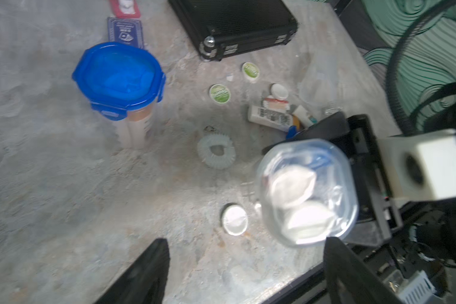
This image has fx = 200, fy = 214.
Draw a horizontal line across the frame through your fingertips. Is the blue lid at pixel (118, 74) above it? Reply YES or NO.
YES
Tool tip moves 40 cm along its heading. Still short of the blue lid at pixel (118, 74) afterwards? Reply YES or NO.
NO
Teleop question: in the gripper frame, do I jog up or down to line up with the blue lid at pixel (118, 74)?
up
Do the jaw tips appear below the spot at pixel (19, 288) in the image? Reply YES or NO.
NO
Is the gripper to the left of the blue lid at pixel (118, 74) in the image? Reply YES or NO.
NO
